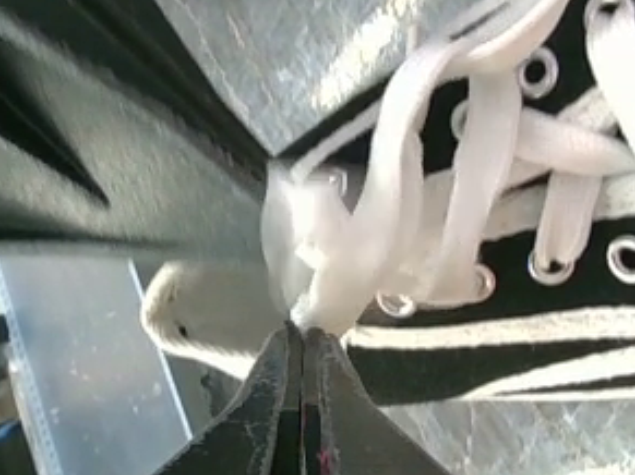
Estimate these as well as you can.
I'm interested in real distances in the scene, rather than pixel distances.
[INFO] d(pixel [153, 166], pixel [289, 378]): 4.7 cm
[INFO] pixel [153, 166] observed depth: 14.5 cm
[INFO] pixel [396, 110] distance from lens: 14.9 cm
[INFO] direct distance pixel [444, 195]–pixel [396, 110]: 1.8 cm
[INFO] true distance pixel [588, 375] to pixel [391, 140]: 6.1 cm
